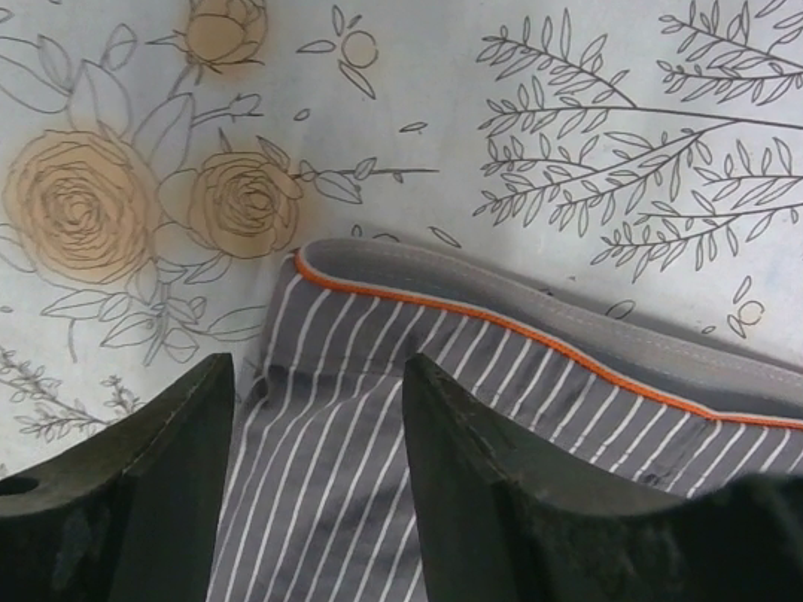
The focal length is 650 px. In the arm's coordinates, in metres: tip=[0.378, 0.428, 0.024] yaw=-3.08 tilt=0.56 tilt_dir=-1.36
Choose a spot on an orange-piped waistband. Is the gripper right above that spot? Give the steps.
Orange-piped waistband: at (516, 313)
Going straight down, the gripper lands at: (320, 345)
Error right in the picture: about 0.048 m
Error up in the picture: about 0.009 m
Picture right, in the arm's axes = (cos(yaw), sin(yaw)) = (cos(-3.08), sin(-3.08)) = (-0.998, -0.062)
Picture up, in the arm's axes = (-sin(yaw), cos(yaw)) = (0.062, -0.998)
Move = error right * picture right + error up * picture up = 0.048 * (-0.998, -0.062) + 0.009 * (0.062, -0.998) = (-0.047, -0.012) m
Goal = tip + move = (0.378, 0.428) + (-0.047, -0.012) = (0.331, 0.416) m
Length of the move = sqrt((-0.047)^2 + (-0.012)^2) = 0.049 m
Lined up (within 0.02 m)? 0.049 >= 0.02, so no
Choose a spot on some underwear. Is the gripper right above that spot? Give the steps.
Underwear: at (575, 414)
Going straight down, the gripper lands at: (320, 345)
Error right in the picture: about 0.064 m
Error up in the picture: about -0.018 m
Picture right, in the arm's axes = (cos(yaw), sin(yaw)) = (cos(-3.08), sin(-3.08)) = (-0.998, -0.062)
Picture up, in the arm's axes = (-sin(yaw), cos(yaw)) = (0.062, -0.998)
Move = error right * picture right + error up * picture up = 0.064 * (-0.998, -0.062) + (-0.018) * (0.062, -0.998) = (-0.065, 0.014) m
Goal = tip + move = (0.378, 0.428) + (-0.065, 0.014) = (0.313, 0.442) m
Length of the move = sqrt((-0.065)^2 + 0.014^2) = 0.066 m
Lined up (within 0.02 m)? 0.066 >= 0.02, so no
